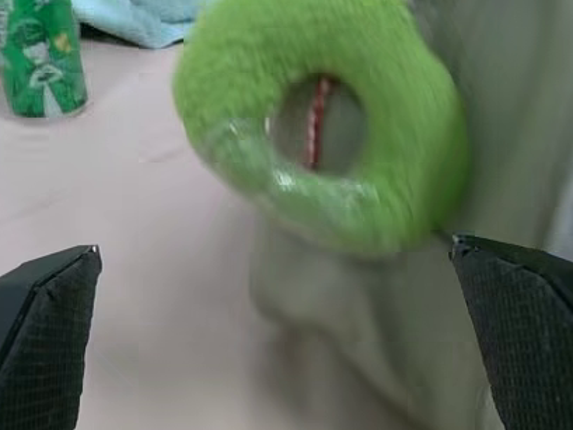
In this photo, does point (44, 98) lie less than 180 mm from the point the shot was taken from?
no

Give me the depth of point (364, 364). No need to be exact.
188 mm

Measure how much further back point (264, 425) is relative to point (336, 202). No need to be exact.
57 mm

Say the depth of point (279, 2). No need to be exact.
132 mm

